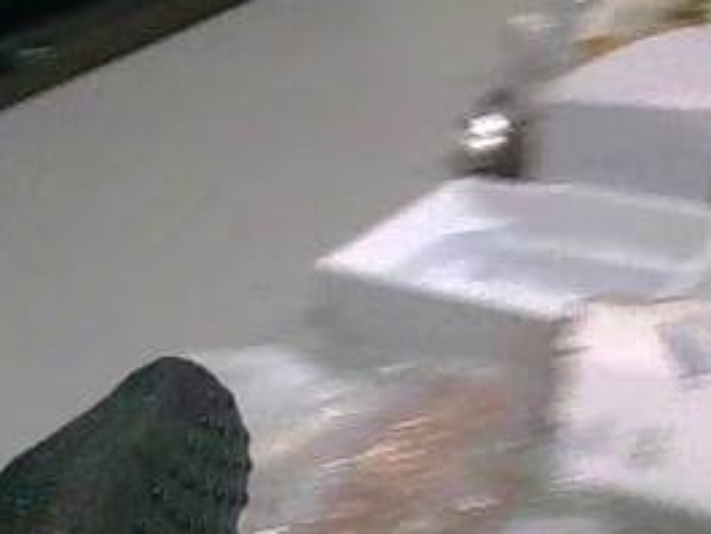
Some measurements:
For this photo, is the point at (615, 387) or the point at (575, 46) closer to the camera?
=> point at (615, 387)
How far does the camera sit from the point at (709, 449)? Give it in cm. Leave out the unit.
=> 28.3
Camera-to-point at (693, 508) range? Give it in cm. Leave out the unit.
=> 27.2
